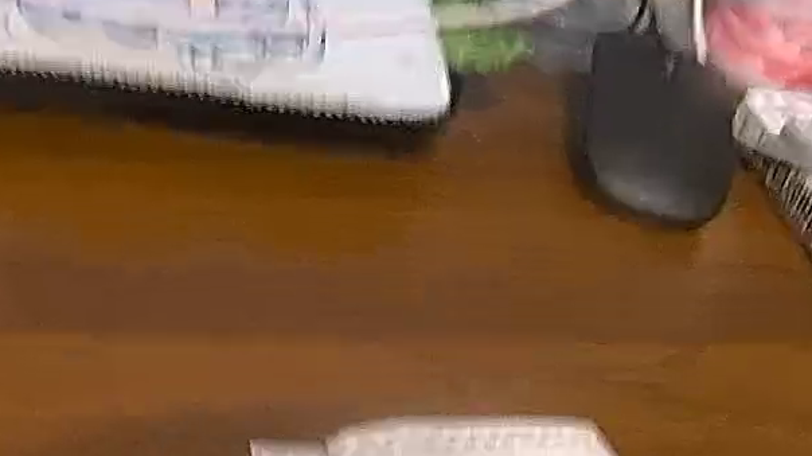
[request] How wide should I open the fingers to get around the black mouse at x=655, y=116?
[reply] roughly 5.7 centimetres
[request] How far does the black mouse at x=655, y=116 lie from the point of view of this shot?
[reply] roughly 34.4 centimetres
